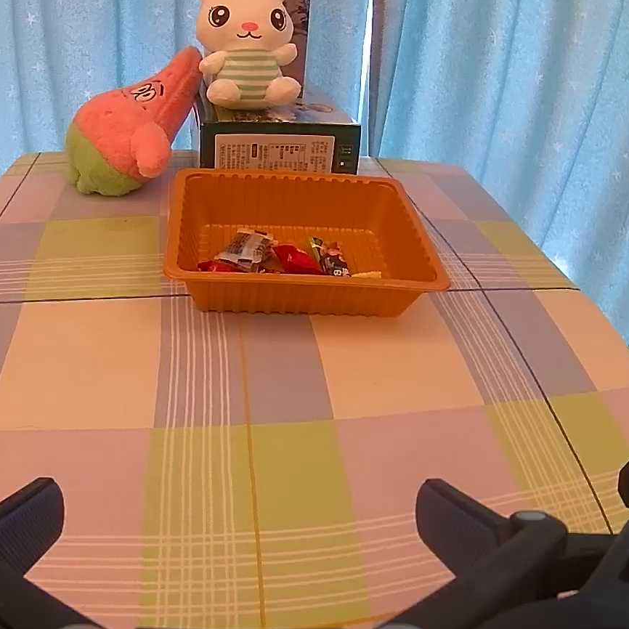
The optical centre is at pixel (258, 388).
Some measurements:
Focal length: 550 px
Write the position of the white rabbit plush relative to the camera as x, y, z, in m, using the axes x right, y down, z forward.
(0.008, -0.372, 0.582)
